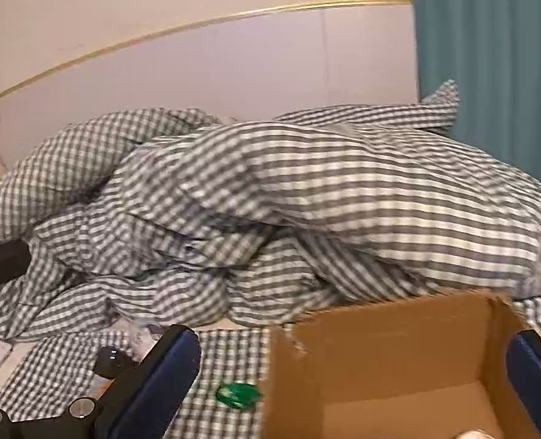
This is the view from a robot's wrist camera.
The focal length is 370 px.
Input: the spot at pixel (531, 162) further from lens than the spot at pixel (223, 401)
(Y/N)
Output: Y.
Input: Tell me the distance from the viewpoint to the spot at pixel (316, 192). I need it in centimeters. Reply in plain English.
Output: The estimated depth of the spot at pixel (316, 192) from the camera is 43.4 centimetres.
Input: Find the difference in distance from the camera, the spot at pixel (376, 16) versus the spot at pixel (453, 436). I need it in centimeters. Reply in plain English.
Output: The difference in camera distance, the spot at pixel (376, 16) minus the spot at pixel (453, 436), is 83.3 centimetres.
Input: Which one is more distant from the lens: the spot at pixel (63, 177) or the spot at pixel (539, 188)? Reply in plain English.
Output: Given the spot at pixel (63, 177) and the spot at pixel (539, 188), the farther one from the lens is the spot at pixel (63, 177).
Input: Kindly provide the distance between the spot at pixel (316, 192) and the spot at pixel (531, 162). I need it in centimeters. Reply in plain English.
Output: Going straight from the spot at pixel (316, 192) to the spot at pixel (531, 162) covers 149.6 centimetres.
